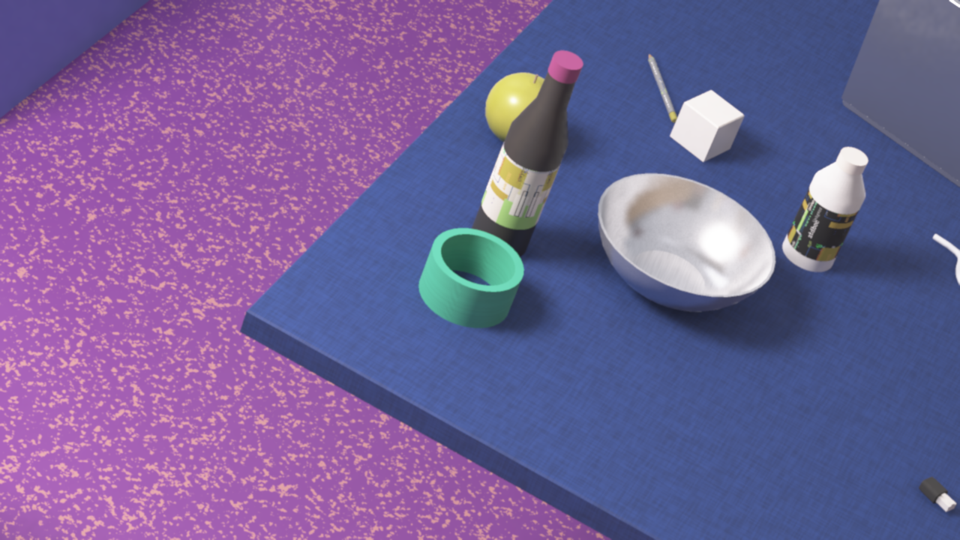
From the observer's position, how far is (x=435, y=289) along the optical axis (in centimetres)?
272.3

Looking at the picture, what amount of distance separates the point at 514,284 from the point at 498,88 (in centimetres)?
30.9

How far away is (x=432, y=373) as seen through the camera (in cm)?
266.3

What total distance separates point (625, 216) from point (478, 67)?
136.0 cm

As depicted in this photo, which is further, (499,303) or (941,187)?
(941,187)

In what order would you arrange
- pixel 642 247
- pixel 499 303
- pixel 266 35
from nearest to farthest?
pixel 499 303
pixel 642 247
pixel 266 35

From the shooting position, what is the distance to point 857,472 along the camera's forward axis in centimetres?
273.7

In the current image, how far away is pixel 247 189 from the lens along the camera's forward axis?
3.838m

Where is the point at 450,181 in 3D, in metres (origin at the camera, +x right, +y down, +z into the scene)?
(-0.031, -0.091, 2.903)

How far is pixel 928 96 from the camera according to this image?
314.6 centimetres

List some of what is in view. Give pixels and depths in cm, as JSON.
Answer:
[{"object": "plug", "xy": [937, 493], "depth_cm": 272.7}, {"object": "bottle", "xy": [530, 159], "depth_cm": 275.2}]

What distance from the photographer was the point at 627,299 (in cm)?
283.9

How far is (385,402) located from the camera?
8.652ft

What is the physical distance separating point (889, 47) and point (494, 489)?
0.779 m

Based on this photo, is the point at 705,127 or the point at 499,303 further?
the point at 705,127

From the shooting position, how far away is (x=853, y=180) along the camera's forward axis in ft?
9.553

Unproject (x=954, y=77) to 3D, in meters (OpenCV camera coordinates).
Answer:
(0.525, -0.213, 3.109)

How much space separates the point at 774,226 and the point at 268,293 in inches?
24.34
